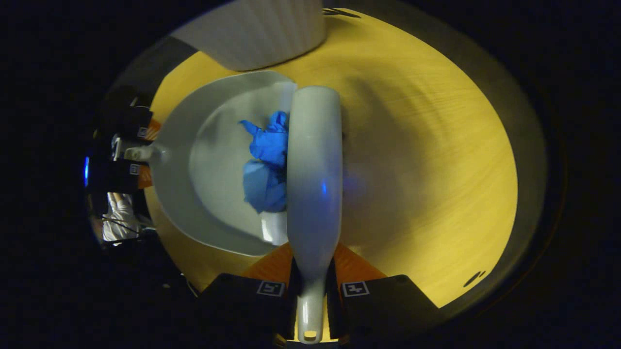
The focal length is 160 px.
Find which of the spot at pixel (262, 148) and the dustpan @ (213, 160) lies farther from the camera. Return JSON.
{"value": "dustpan @ (213, 160)"}

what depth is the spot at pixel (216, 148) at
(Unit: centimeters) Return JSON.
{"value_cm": 16.1}

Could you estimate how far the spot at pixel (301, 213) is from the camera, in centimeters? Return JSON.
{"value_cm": 9.2}

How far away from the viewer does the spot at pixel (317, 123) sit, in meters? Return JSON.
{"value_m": 0.095}

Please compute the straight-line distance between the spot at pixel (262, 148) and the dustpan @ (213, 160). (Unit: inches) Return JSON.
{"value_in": 3.5}

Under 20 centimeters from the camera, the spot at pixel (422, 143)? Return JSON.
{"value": true}

